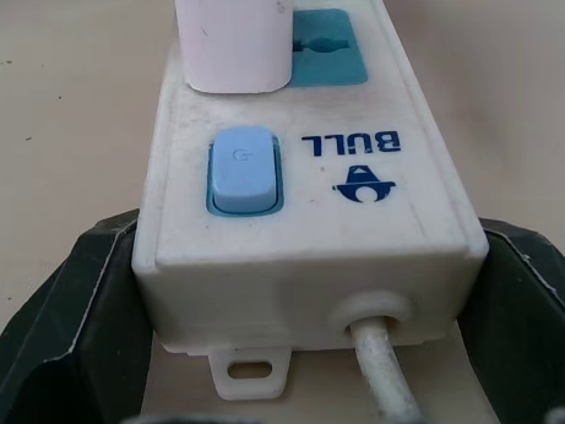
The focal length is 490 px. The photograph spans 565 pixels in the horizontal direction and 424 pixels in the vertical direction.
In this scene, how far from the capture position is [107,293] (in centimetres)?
6.6

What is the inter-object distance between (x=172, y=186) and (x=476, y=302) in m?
0.05

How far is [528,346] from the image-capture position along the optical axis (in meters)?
0.07

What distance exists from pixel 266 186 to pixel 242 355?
33mm

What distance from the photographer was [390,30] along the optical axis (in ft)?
0.37

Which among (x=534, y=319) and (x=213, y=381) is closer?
(x=534, y=319)

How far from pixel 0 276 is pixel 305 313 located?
2.92 inches

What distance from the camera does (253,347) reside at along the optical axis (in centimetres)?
8.8

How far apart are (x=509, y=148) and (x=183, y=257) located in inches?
4.21

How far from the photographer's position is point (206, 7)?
0.271ft

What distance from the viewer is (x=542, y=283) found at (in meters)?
0.07

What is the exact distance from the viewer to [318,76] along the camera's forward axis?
0.10 m

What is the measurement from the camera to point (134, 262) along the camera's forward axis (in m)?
0.07

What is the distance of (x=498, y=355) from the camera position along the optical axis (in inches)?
3.03

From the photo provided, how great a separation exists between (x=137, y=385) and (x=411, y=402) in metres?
0.04

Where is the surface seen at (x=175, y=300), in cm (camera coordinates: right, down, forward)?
(-1.7, 1.4, 7.6)

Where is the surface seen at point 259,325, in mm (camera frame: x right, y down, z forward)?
(-4, 19, 82)

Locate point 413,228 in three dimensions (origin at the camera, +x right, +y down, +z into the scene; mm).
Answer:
(20, 2, 75)
